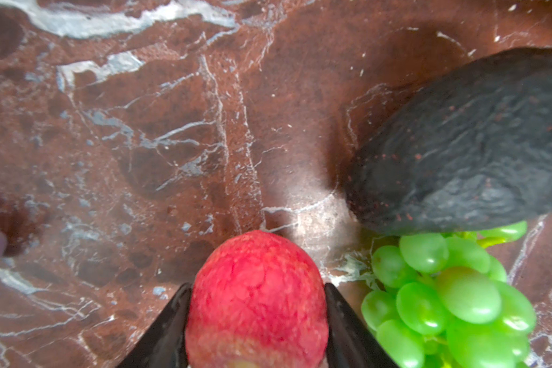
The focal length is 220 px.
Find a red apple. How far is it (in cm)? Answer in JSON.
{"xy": [258, 306], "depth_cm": 7.2}
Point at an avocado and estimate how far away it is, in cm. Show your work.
Location: (467, 163)
Endpoints: (455, 69), (464, 230)
Size in pixels = √((464 − 455)² + (230 − 69)²) = 161 px
Physical size ≈ 5.5 cm
Distance = focal length × physical size ÷ size in pixels = 220 × 5.5 ÷ 161 = 7.5 cm
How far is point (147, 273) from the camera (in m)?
0.12
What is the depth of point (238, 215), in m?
0.12
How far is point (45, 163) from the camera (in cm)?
10.2
